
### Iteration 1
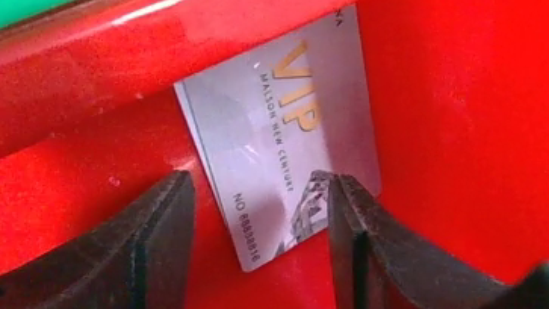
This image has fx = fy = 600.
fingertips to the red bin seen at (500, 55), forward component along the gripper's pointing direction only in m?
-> 0.007m

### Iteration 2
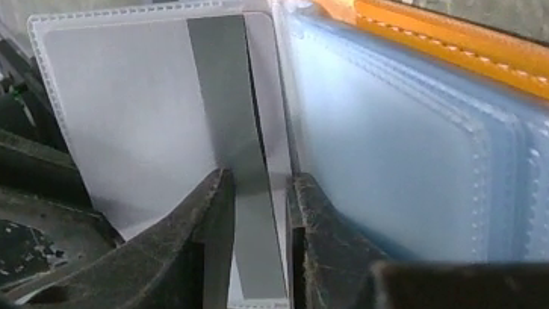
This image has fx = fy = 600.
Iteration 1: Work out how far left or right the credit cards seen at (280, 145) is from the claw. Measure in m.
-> right by 0.002m
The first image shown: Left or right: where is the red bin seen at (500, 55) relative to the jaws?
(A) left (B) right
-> B
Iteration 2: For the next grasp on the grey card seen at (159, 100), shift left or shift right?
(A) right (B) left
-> B
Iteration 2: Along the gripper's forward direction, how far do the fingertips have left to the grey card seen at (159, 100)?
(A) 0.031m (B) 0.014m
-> B
